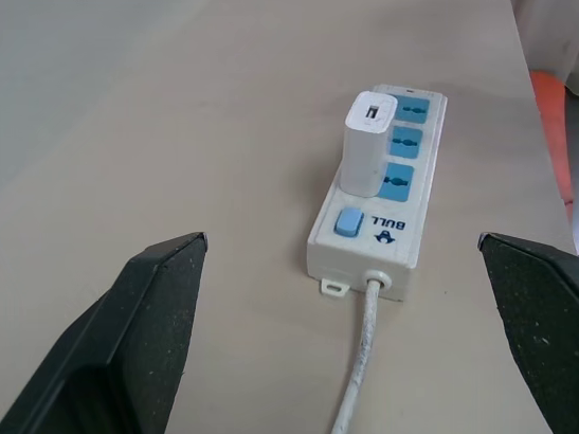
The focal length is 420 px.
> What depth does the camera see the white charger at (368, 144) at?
about 0.215m
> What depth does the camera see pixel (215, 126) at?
about 0.339m
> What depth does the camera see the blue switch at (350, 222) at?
about 0.220m
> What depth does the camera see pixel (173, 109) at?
about 0.359m
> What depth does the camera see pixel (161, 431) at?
about 0.072m
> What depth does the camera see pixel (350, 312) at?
about 0.221m
